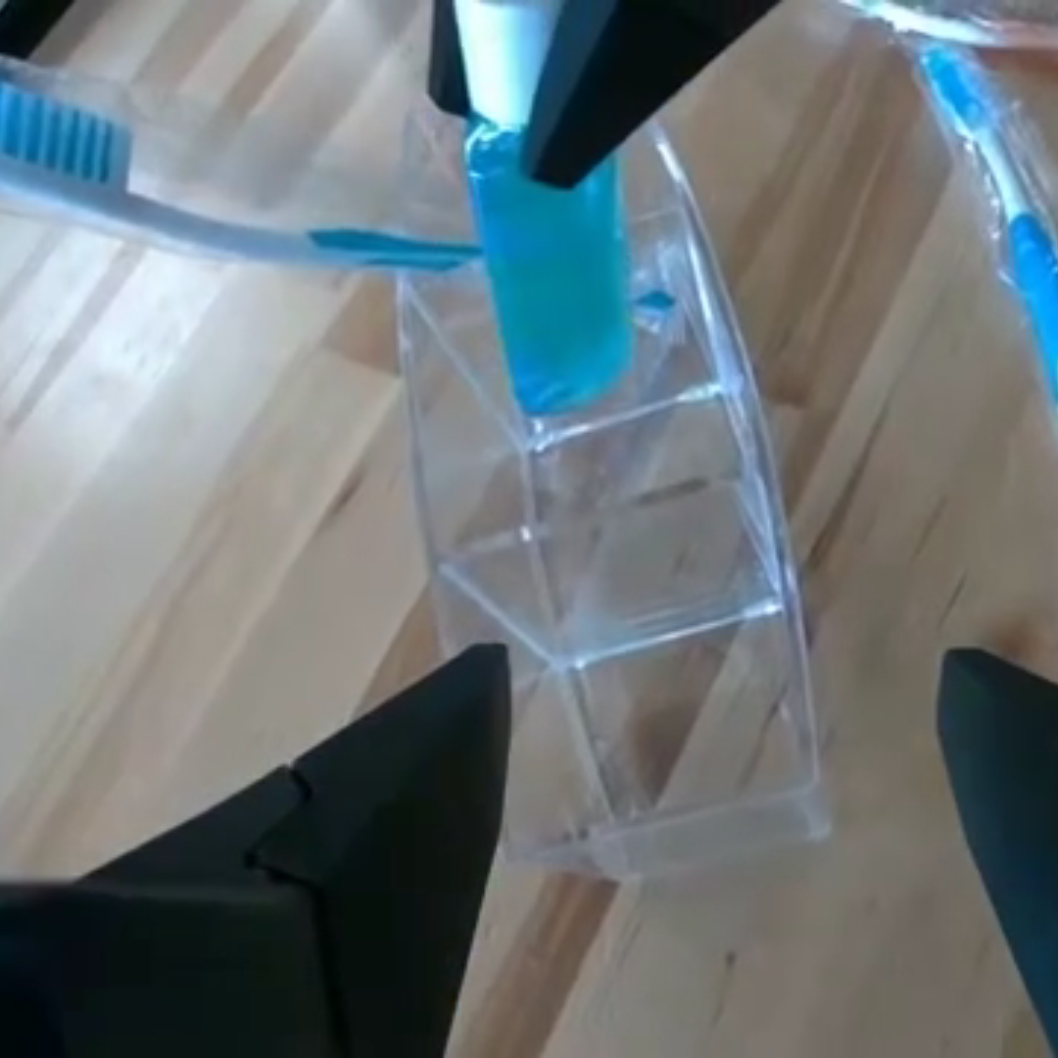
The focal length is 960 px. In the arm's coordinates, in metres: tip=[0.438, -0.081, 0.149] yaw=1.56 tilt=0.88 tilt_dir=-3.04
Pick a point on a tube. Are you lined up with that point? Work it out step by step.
Tube: at (553, 263)
Going straight down, the gripper lands at: (753, 893)
Error right in the image ≈ -0.028 m
Error up in the image ≈ 0.099 m
Image right, in the arm's axes = (cos(yaw), sin(yaw)) = (cos(1.56), sin(1.56)) = (0.011, 1.000)
Image up, in the arm's axes = (-sin(yaw), cos(yaw)) = (-1.000, 0.011)
Move = error right × image right + error up × image up = -0.028 × (0.011, 1.000) + 0.099 × (-1.000, 0.011) = (-0.099, -0.027) m
Target = tip + move = (0.438, -0.081) + (-0.099, -0.027) = (0.339, -0.108) m
Distance to move = √((-0.099)² + (-0.027)²) = 0.103 m
Lined up (within 0.02 m)? 0.103 ≥ 0.02, so no
